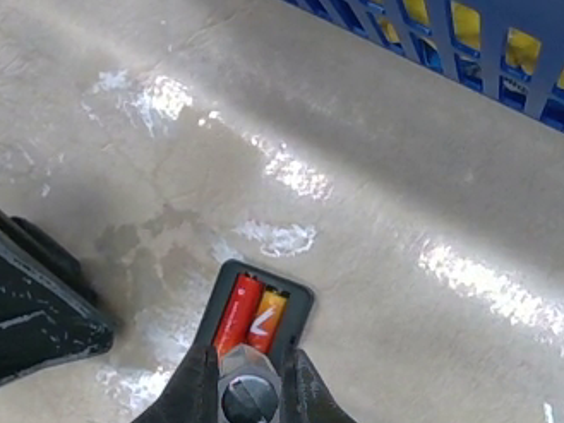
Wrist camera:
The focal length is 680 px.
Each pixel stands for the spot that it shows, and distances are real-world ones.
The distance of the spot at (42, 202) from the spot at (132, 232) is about 46 mm.
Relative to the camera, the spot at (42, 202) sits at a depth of 290 mm.
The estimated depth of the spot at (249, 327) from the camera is 250 mm.
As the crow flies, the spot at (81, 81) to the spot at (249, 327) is 132 mm.
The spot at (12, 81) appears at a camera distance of 304 mm.
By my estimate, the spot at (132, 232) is 278 mm from the camera.
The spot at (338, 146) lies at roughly 263 mm from the camera.
